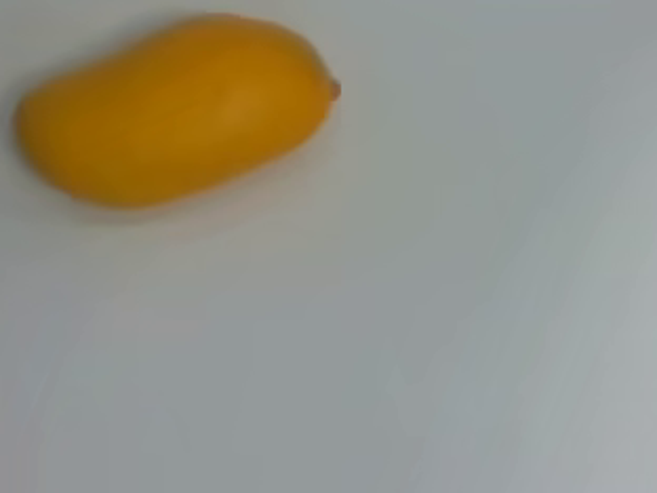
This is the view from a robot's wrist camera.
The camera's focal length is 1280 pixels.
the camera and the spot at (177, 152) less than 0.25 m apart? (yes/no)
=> no
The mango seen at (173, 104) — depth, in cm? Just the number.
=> 47.7
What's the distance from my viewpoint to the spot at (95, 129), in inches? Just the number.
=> 18.7
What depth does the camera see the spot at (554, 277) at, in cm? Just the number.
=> 53.2
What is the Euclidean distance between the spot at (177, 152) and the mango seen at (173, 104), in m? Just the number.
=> 0.018
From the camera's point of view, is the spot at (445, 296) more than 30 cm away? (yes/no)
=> yes
